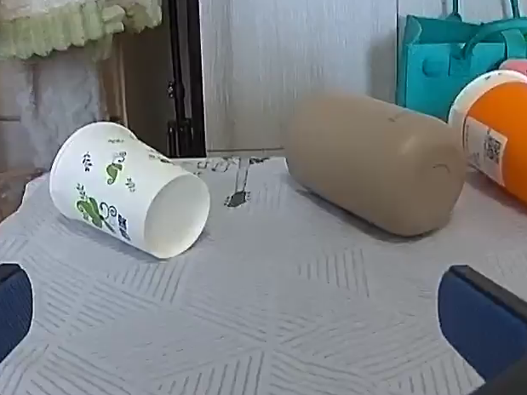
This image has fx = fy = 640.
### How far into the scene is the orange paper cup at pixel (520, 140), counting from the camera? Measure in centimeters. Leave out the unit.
39.3

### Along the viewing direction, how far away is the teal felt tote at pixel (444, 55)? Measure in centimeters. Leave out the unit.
89.5

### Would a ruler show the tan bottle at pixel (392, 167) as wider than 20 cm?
No.

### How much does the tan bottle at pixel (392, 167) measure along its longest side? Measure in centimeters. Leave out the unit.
12.1

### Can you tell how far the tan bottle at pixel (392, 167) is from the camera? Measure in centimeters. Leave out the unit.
35.8

